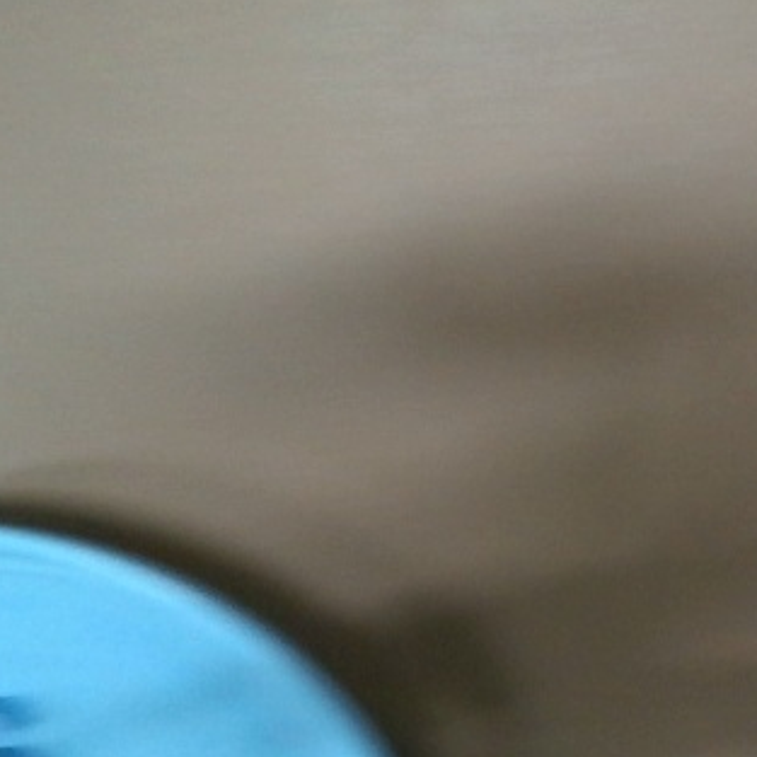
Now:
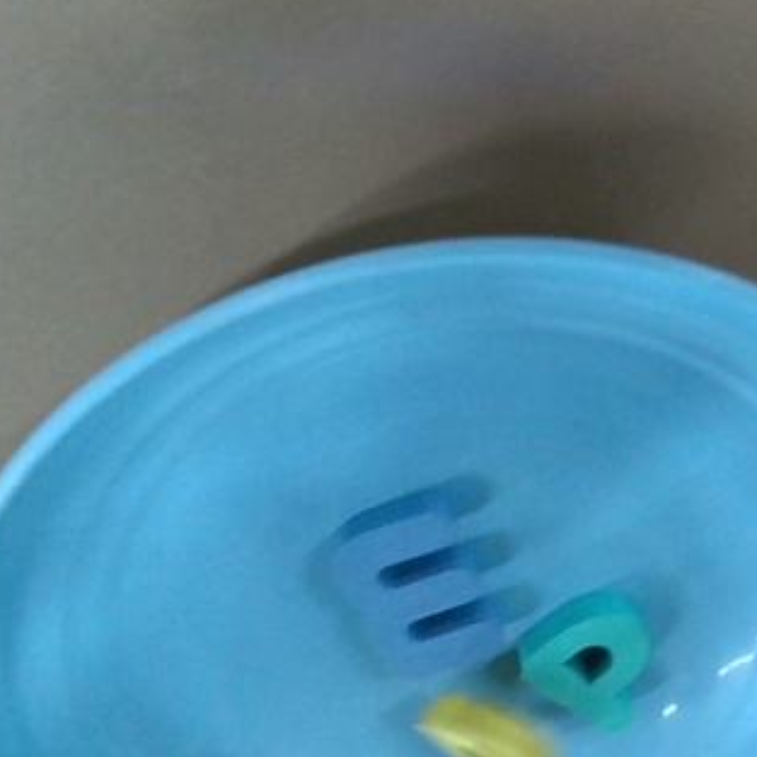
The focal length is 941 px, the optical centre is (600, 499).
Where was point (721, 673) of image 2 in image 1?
out of view
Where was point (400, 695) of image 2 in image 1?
out of view
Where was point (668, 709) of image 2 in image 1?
out of view
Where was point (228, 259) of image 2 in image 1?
out of view
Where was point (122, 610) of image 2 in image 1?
out of view
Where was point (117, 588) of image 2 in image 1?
out of view
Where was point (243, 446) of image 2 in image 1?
out of view
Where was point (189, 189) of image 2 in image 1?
out of view
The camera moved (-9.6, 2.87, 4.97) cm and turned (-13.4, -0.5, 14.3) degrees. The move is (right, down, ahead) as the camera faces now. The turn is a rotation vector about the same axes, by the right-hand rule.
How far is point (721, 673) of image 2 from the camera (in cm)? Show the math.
In image 1: out of view, so can't triangulate
Depth by eye ≈ 20.5 cm
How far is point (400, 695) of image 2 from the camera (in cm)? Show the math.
In image 1: out of view, so can't triangulate
Depth by eye ≈ 19.6 cm
